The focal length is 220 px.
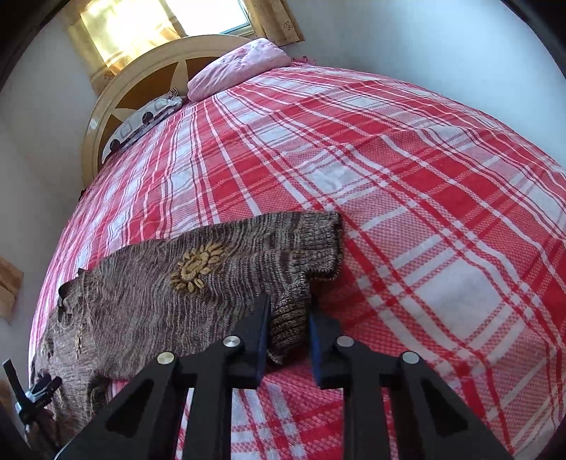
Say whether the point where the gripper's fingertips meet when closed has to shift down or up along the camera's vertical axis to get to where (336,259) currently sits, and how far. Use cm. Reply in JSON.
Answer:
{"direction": "up", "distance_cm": 2.7}

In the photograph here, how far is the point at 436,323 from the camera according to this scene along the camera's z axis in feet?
0.276

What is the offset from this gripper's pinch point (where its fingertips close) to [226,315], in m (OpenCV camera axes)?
(-0.039, 0.010, 0.002)

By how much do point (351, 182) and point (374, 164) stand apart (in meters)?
0.034

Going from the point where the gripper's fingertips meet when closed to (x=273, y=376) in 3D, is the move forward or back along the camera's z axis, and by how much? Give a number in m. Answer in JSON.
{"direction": "back", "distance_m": 0.029}

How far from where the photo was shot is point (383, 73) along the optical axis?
3.569 feet

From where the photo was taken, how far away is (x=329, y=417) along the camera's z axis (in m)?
0.077

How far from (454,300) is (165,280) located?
211 mm

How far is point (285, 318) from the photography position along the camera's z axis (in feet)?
0.343

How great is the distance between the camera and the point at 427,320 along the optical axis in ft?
0.288

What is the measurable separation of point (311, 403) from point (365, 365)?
0.153ft

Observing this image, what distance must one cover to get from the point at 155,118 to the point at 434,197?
1.329 meters

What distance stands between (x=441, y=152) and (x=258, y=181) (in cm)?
19.6

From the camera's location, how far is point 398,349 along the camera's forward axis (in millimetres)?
87

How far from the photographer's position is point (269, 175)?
0.227m

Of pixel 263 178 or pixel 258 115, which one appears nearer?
pixel 263 178

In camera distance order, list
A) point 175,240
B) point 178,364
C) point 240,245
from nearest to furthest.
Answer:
point 178,364 < point 240,245 < point 175,240

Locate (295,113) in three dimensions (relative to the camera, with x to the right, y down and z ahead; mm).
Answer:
(18, -219, 321)

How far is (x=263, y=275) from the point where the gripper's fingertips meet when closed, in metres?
0.023

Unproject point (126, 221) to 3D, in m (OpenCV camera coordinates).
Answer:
(-0.274, -0.038, 0.302)

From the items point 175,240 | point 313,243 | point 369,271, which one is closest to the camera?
point 369,271

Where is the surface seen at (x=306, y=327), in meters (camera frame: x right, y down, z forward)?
(0.010, 0.042, 0.103)

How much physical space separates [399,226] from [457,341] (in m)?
0.082

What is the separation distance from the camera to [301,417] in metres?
0.081

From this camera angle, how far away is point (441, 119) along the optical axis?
0.197m

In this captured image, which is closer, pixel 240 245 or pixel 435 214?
pixel 435 214
